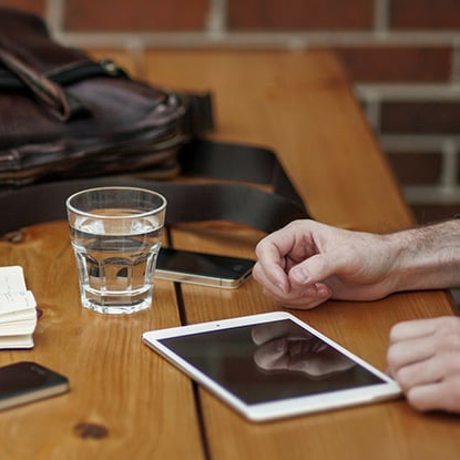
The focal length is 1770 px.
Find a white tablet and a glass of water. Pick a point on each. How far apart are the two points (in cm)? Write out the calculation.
White tablet: at (272, 365), depth: about 125.0 cm
Glass of water: at (115, 246), depth: about 135.6 cm
Offset in the image plane: about 13.3 cm
Depth offset = 135.6 - 125.0 = 10.6 cm
Straight-line distance = sqrt(offset in the image plane^2 + depth offset^2) = sqrt(13.3^2 + 10.6^2) = 17.0 cm
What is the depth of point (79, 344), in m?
1.303
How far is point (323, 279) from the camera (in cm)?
135.4
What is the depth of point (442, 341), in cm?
119.7
